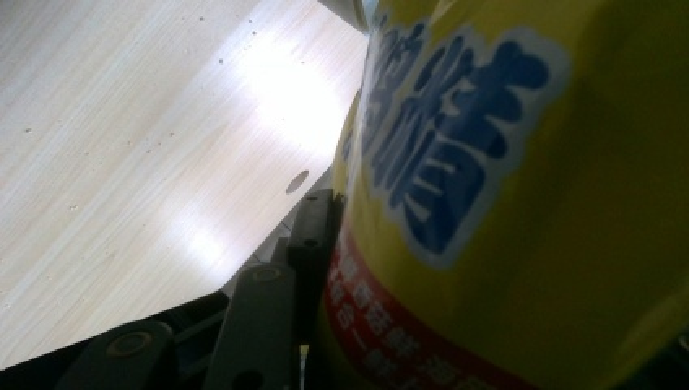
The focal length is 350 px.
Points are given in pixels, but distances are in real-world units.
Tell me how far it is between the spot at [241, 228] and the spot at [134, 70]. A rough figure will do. That's roughly 303 mm.
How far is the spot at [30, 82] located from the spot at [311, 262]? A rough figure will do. Close to 167 mm.
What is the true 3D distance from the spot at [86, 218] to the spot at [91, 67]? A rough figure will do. It comes to 131 mm.
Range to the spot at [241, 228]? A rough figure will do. The depth is 476 mm.
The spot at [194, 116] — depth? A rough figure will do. 265 mm or so.
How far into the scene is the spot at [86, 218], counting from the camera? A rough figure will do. 258 mm from the camera.
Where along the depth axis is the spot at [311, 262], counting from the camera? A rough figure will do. 90 mm from the camera.
